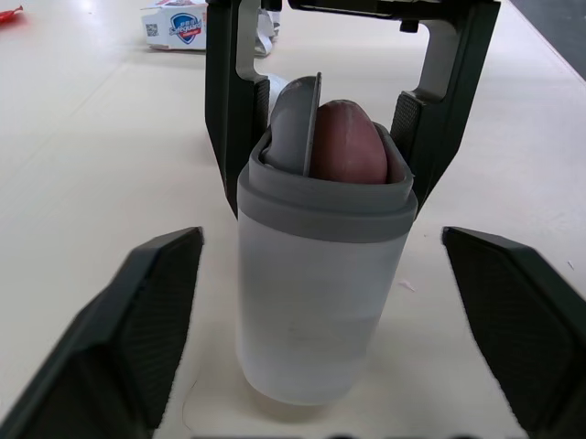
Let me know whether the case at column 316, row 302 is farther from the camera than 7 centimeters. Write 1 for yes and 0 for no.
1
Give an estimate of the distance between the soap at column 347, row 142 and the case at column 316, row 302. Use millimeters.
39
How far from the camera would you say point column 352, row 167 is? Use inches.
3.3
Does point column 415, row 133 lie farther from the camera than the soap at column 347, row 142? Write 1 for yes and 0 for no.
1
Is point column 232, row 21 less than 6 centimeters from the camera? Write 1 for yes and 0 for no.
0
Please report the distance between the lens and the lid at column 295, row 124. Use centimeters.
8.3
